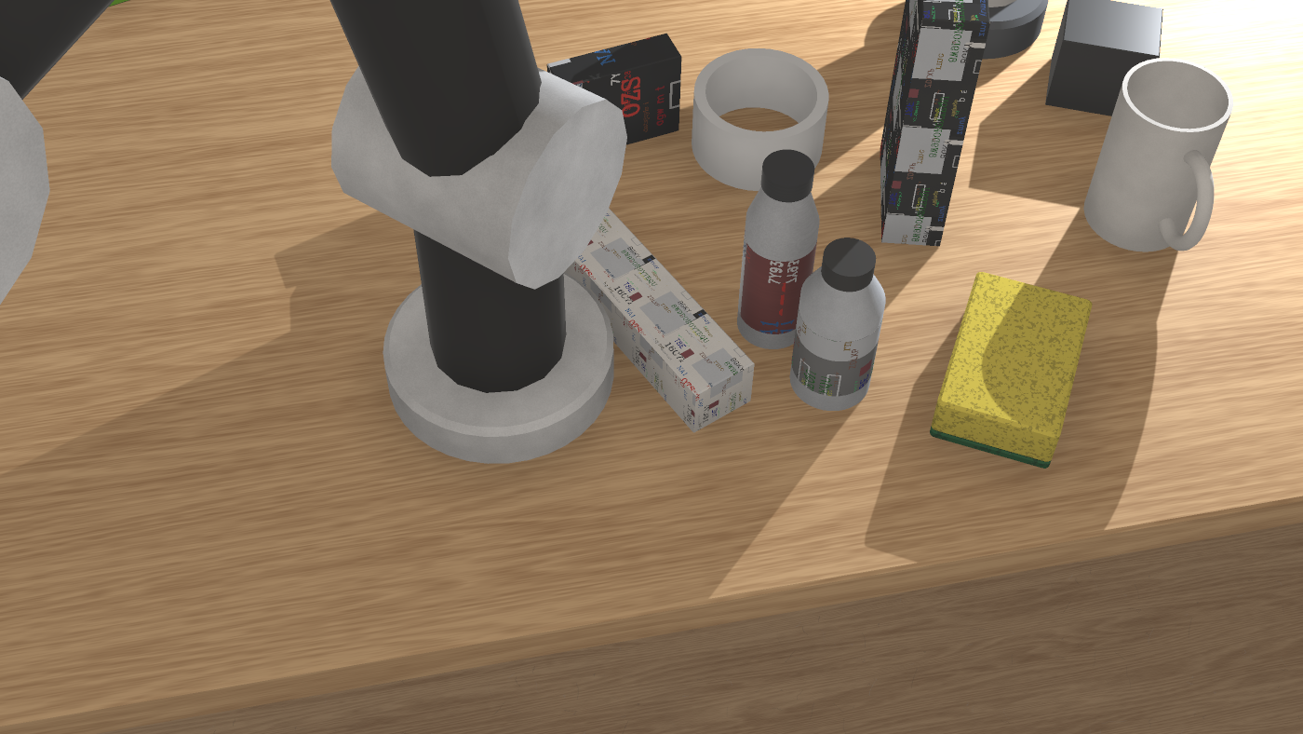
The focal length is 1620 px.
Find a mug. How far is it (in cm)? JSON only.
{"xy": [1159, 157], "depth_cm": 101.5}
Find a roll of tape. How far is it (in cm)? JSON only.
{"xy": [758, 89], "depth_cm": 114.9}
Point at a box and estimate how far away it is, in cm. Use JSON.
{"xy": [664, 327], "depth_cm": 98.3}
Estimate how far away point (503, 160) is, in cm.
79.4
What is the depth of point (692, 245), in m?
1.078
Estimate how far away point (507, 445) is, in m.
0.948
